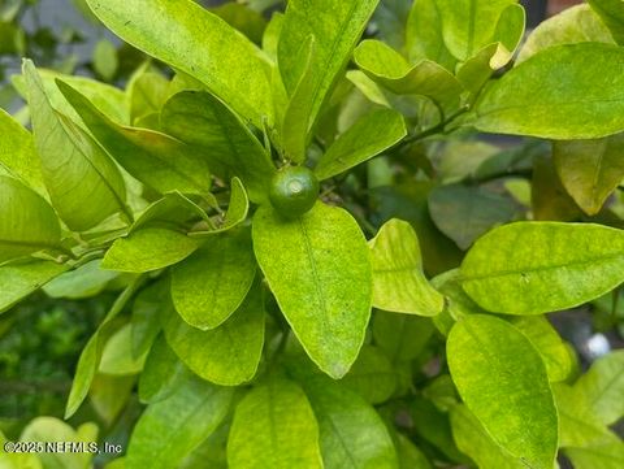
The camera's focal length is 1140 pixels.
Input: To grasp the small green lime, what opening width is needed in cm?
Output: 2.3 cm
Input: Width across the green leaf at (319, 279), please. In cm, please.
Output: 4.1 cm
